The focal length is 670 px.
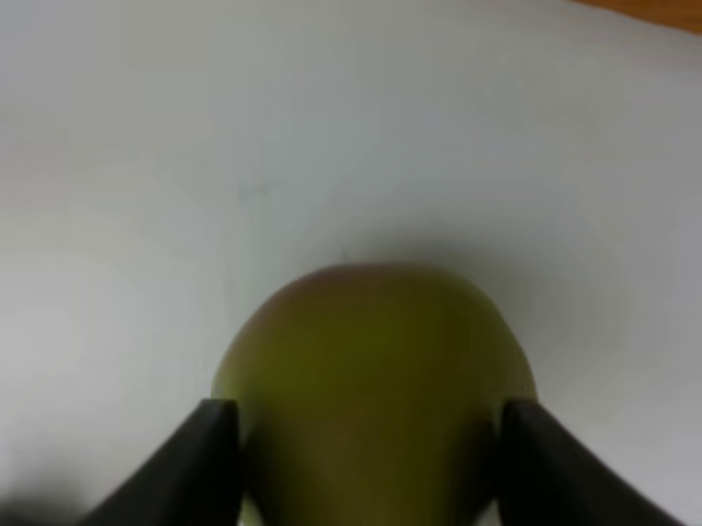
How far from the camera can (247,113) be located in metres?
0.174

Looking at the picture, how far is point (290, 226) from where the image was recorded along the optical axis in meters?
0.178

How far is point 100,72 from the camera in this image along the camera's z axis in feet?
0.572

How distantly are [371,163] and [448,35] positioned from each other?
37 mm

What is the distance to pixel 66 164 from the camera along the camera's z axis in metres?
0.178

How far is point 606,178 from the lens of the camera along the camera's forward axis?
172 millimetres

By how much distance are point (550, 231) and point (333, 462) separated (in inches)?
3.86

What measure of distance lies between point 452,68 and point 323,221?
0.051m

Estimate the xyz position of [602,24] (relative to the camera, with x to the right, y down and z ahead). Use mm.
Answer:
(62, -59, 167)

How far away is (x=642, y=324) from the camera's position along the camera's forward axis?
0.580 feet

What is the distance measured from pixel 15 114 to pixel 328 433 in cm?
13.0

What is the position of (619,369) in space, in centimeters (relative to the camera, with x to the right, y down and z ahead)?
(7.0, 2.8, 17.9)

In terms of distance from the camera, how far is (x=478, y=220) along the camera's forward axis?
17.5 centimetres

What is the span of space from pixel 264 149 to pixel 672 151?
0.341ft

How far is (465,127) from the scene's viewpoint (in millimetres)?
172

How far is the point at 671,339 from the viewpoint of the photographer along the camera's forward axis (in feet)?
0.580

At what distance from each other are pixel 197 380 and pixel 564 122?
0.390 feet

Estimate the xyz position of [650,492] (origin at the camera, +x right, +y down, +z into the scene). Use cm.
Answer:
(8.1, 6.2, 18.3)
